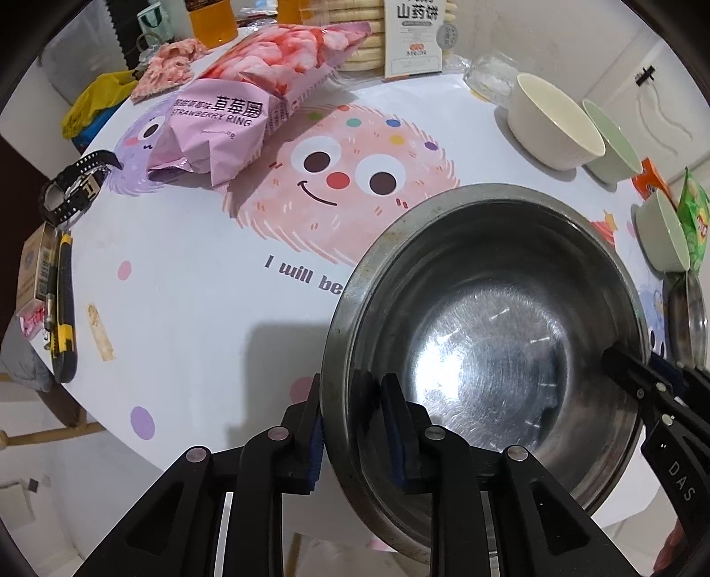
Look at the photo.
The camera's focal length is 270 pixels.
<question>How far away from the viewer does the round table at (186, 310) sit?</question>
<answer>Roughly 15.3 cm.</answer>
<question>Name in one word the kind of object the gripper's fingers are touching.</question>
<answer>Bowl</answer>
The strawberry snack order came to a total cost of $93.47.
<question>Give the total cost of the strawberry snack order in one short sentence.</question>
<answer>The order cost $93.47 in total.</answer>
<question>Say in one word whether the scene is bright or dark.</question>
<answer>Bright</answer>
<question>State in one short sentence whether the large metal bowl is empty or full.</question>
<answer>The large metal bowl is empty.</answer>
